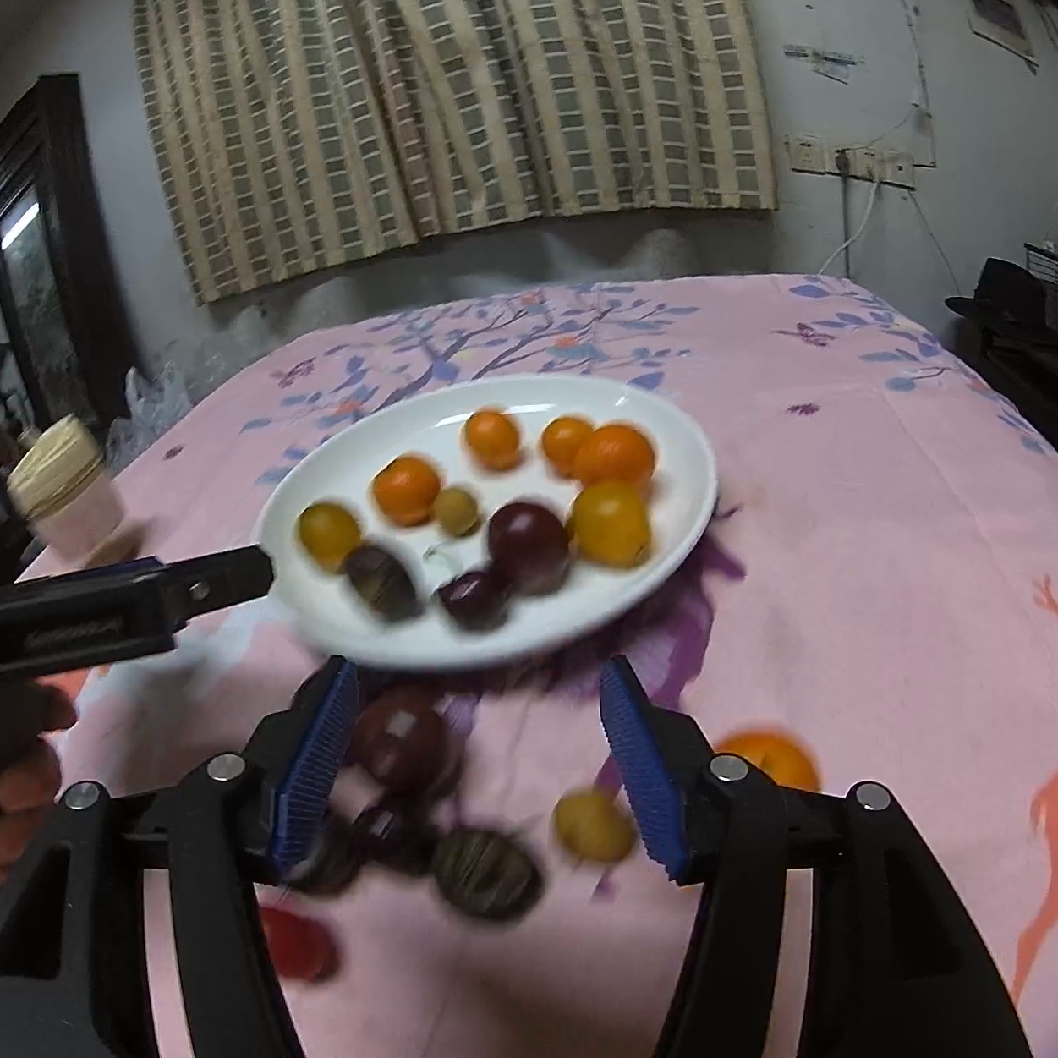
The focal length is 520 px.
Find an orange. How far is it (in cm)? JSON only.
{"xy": [403, 490], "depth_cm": 28.6}
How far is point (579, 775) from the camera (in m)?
0.169
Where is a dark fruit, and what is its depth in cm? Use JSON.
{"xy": [526, 536], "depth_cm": 22.1}
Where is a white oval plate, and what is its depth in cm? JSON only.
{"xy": [338, 460], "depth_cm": 35.1}
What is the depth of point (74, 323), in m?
1.124
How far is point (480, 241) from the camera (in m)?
1.054
